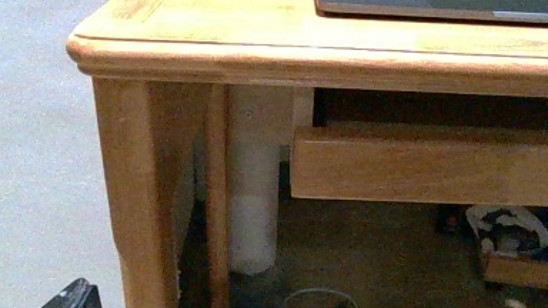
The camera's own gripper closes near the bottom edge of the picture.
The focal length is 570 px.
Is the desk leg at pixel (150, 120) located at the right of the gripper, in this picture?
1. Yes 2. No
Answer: 2. No
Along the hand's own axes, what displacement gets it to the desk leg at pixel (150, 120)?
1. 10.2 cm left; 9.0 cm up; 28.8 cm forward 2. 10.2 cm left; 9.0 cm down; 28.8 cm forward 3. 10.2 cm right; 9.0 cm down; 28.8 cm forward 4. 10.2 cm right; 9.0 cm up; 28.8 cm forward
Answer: 2. 10.2 cm left; 9.0 cm down; 28.8 cm forward
